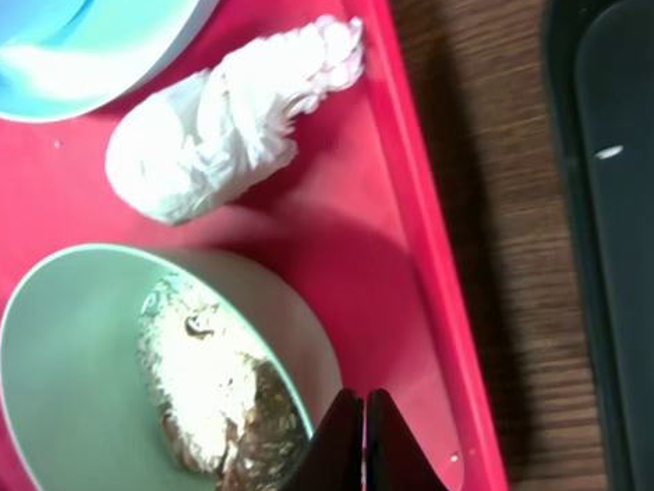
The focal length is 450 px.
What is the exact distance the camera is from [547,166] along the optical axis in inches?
4.73

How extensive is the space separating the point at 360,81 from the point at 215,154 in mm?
48

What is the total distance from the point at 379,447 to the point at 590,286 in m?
0.088

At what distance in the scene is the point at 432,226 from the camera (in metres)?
0.120

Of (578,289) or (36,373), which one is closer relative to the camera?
(578,289)

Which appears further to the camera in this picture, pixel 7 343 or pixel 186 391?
pixel 186 391

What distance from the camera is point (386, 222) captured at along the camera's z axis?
5.58 inches

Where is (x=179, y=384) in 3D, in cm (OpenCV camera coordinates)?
(-5.5, 5.2, 17.4)

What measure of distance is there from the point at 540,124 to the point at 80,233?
0.182m

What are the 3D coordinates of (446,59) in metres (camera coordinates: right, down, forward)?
(0.034, -0.053, 0.126)

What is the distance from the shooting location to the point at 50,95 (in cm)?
17.7

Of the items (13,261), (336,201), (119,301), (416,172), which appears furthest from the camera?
(13,261)

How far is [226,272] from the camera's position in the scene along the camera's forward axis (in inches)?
5.31

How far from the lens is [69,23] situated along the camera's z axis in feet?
0.538

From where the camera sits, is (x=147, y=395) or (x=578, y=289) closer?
(x=578, y=289)

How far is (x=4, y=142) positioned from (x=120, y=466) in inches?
5.66

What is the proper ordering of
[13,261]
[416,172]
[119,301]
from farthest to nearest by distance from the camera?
[13,261], [119,301], [416,172]

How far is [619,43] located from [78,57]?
177 millimetres

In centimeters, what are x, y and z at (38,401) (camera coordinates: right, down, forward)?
(-9.8, 5.3, 16.1)

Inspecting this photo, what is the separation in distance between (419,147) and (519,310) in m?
0.058

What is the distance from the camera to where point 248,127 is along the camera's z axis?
4.95 inches

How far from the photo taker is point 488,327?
0.137 metres

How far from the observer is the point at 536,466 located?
0.139m
